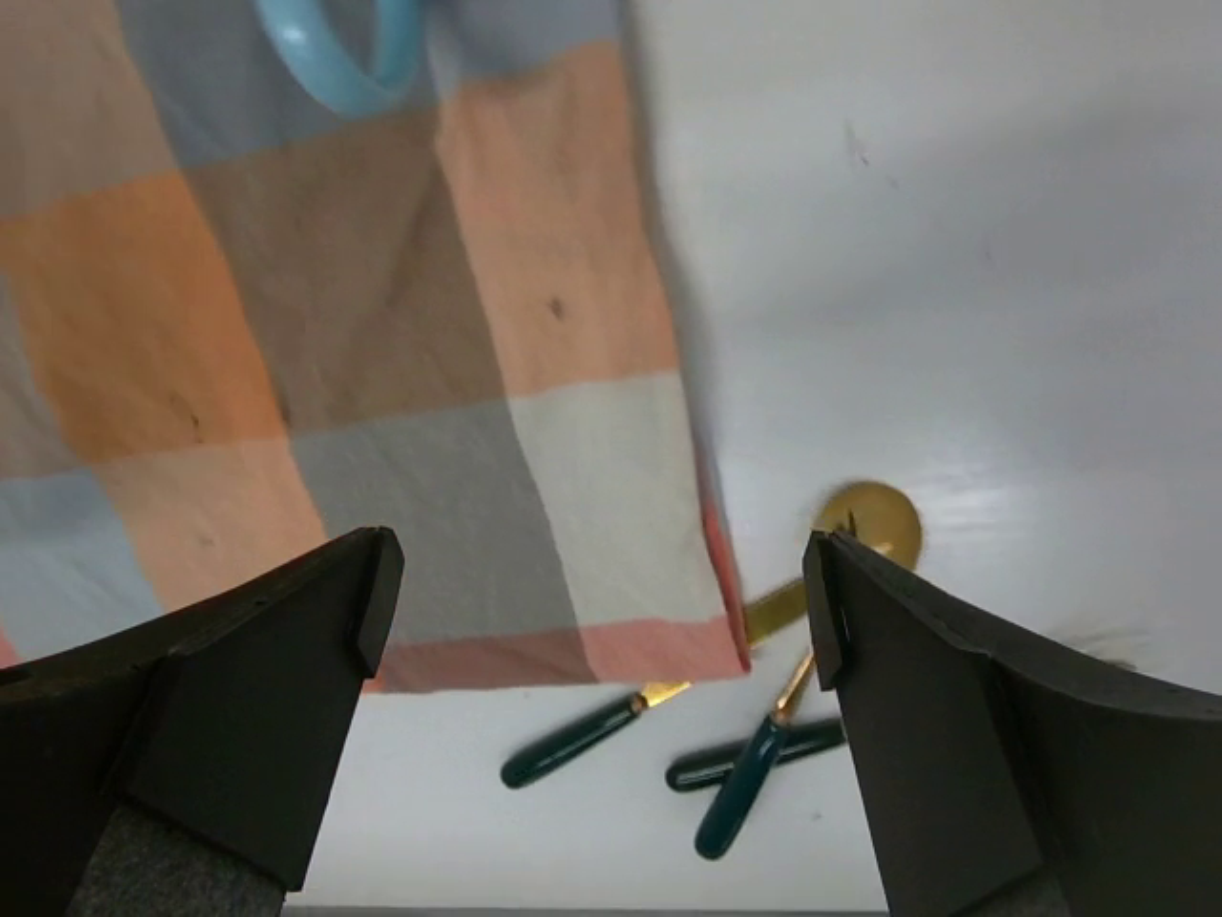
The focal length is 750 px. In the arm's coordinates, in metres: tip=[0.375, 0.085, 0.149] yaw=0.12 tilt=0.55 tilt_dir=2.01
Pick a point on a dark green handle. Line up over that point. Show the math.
Dark green handle: pixel (583, 734)
Where the gripper would land: (682, 389)
Offset right in the image ~ -0.042 m
Offset up in the image ~ -0.161 m
Image right, in the arm's axes = (cos(yaw), sin(yaw)) = (cos(0.12), sin(0.12)) = (0.993, 0.120)
Image up, in the arm's axes = (-sin(yaw), cos(yaw)) = (-0.120, 0.993)
Move = offset right * image right + offset up * image up = -0.042 * (0.993, 0.120) + (-0.161) * (-0.120, 0.993) = (-0.022, -0.165) m
New position = tip + move = (0.375, 0.085) + (-0.022, -0.165) = (0.353, -0.080) m
Distance to move = sqrt((-0.022)**2 + (-0.165)**2) = 0.166 m
Lined up to begin with (within 0.02 m)? 0.166 >= 0.02, so no
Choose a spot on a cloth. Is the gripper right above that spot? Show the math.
Cloth: pixel (294, 325)
Where the gripper would land: (682, 389)
Offset right in the image ~ -0.147 m
Offset up in the image ~ 0.019 m
Image right, in the arm's axes = (cos(yaw), sin(yaw)) = (cos(0.12), sin(0.12)) = (0.993, 0.120)
Image up, in the arm's axes = (-sin(yaw), cos(yaw)) = (-0.120, 0.993)
Move = offset right * image right + offset up * image up = -0.147 * (0.993, 0.120) + 0.019 * (-0.120, 0.993) = (-0.148, 0.001) m
New position = tip + move = (0.375, 0.085) + (-0.148, 0.001) = (0.227, 0.086) m
Distance to move = sqrt((-0.148)**2 + 0.001**2) = 0.148 m
Lined up (within 0.02 m)? 0.148 >= 0.02, so no
